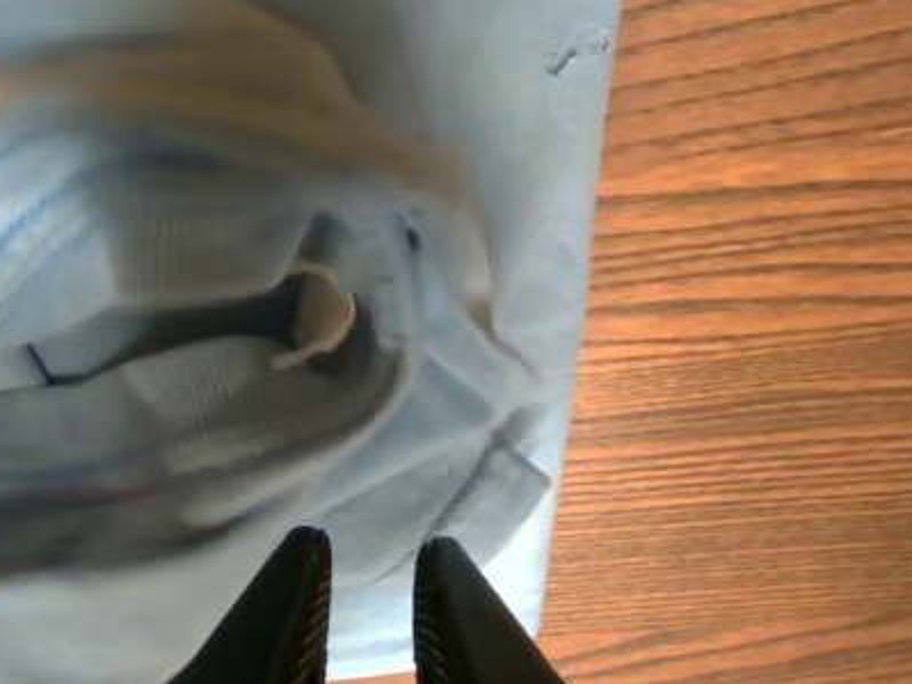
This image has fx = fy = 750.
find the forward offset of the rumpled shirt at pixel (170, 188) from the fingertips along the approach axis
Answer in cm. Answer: 7.0 cm
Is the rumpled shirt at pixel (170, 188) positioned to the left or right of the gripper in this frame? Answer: left
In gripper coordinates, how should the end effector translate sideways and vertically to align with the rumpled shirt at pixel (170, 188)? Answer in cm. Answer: 4.0 cm left, then 2.8 cm up
